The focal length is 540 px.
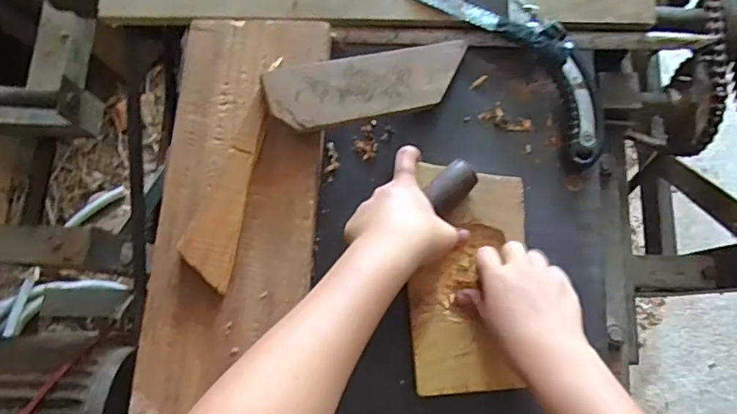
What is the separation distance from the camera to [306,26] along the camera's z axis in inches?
21.70

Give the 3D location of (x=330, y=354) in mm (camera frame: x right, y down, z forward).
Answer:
(-23, 92, 341)

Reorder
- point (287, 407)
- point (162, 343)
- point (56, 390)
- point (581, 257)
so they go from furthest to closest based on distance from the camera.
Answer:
point (56, 390)
point (581, 257)
point (162, 343)
point (287, 407)

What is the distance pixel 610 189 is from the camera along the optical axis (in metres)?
0.611

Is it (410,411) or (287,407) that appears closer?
(287,407)

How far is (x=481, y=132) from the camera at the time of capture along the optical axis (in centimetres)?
56.8

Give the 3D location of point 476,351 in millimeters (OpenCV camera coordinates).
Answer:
(100, 134, 500)

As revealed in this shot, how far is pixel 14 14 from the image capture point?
129.8cm

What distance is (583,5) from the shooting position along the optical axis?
1.851 feet

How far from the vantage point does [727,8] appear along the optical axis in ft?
1.920

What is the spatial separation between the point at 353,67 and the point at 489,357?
304 mm

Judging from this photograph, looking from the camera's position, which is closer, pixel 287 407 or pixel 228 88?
pixel 287 407

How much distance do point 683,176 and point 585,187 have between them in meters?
0.292

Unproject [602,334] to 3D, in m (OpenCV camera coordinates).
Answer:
(0.231, 0.126, 0.526)

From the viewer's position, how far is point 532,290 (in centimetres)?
43.8

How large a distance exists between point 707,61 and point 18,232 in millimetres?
866

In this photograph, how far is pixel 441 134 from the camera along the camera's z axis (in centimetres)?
56.4

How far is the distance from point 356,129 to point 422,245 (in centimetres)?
18.6

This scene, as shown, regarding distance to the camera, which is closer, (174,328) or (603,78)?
(174,328)

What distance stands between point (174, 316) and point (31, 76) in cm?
49.2

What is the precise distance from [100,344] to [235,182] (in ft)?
1.401

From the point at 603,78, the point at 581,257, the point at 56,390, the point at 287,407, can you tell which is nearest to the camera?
the point at 287,407

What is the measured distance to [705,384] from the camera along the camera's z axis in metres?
1.297
